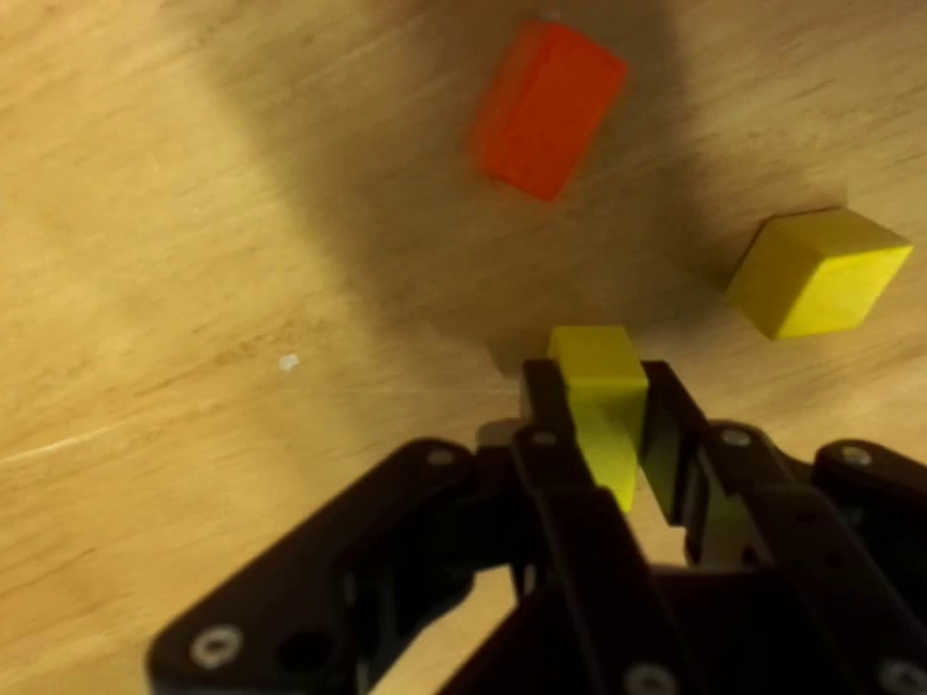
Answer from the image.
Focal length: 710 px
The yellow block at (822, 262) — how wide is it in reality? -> 31 mm
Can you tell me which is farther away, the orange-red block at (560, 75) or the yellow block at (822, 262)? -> The yellow block
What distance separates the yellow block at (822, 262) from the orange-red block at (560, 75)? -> 71 mm
